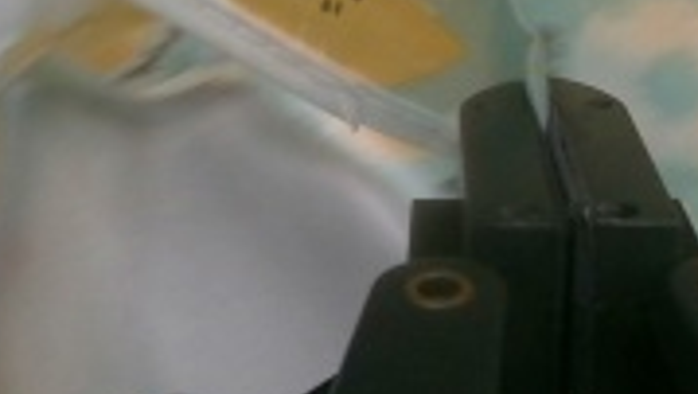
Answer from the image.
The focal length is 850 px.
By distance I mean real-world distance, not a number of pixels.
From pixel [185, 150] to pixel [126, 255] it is 0.027 metres.
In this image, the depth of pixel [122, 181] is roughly 0.206 metres.
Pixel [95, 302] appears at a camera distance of 0.196 metres.
